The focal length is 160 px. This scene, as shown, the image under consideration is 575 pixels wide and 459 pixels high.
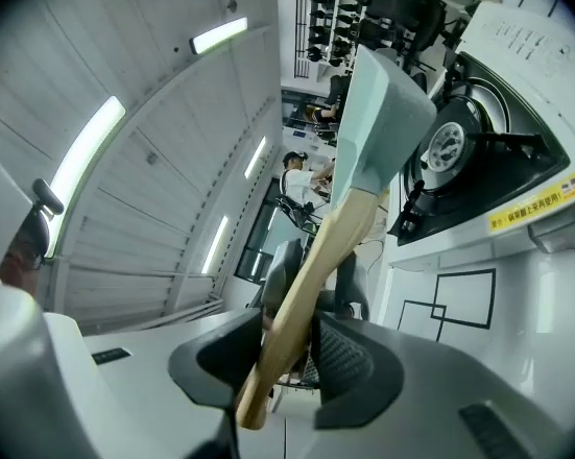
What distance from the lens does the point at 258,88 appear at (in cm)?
257.6

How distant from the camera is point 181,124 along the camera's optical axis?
159.0 centimetres

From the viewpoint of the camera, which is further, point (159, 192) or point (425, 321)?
point (159, 192)

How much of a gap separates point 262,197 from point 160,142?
8.691 ft

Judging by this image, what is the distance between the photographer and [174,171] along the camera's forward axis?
1.846 m

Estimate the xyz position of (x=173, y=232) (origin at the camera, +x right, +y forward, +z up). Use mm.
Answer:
(-1817, 2207, -34)

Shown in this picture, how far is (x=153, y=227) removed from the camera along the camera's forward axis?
5.936 feet

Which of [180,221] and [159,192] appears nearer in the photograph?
[159,192]

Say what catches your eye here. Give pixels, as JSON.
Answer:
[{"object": "burner", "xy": [455, 143]}, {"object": "pan", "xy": [379, 116]}]

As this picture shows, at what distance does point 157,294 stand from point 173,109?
9.122 feet

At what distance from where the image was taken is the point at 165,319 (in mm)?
1902

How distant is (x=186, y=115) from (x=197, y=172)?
2.970 feet

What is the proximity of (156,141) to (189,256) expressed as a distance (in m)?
1.919

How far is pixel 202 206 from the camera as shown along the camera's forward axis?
2732 mm

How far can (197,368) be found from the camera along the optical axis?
4.7 cm

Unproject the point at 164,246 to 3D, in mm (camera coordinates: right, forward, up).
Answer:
(-1919, 2089, -259)

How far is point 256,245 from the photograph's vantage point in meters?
3.894

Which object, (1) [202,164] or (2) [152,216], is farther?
(1) [202,164]
